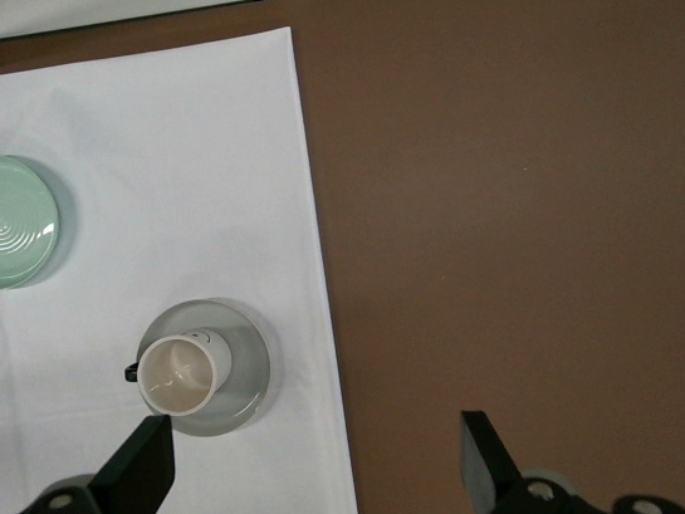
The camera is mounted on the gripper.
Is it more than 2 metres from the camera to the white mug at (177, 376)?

No

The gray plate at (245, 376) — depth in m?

0.662 metres

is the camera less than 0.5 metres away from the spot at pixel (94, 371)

No

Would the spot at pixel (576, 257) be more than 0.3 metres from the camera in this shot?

Yes

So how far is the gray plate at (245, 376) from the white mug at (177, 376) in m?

0.094 metres

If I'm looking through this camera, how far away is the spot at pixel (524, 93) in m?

0.634 metres

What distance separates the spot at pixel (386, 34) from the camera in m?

0.644 metres

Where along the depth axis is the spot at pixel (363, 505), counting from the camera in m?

0.662 metres

